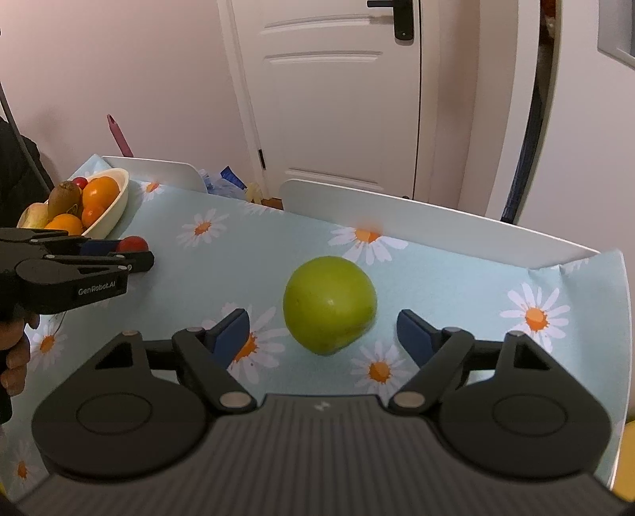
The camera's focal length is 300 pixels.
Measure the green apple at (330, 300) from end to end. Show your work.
Physical span ≈ 5.2 cm
Endpoints: (288, 329), (368, 276)
Apparent span = √((368 - 288)² + (329 - 276)²) = 96 px
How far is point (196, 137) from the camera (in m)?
1.13
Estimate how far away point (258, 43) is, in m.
1.02
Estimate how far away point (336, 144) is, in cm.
122.0
